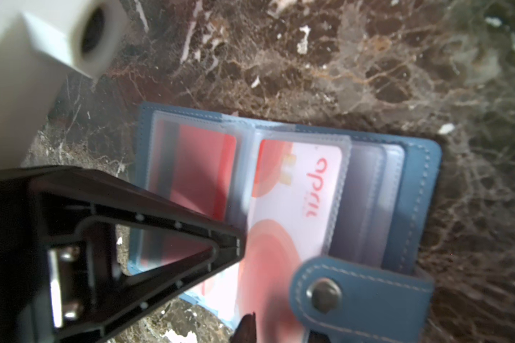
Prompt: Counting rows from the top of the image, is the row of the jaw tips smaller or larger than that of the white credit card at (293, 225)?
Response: larger

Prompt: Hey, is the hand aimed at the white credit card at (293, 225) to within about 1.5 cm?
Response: nope

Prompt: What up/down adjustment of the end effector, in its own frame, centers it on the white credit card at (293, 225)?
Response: up: 2.8 cm

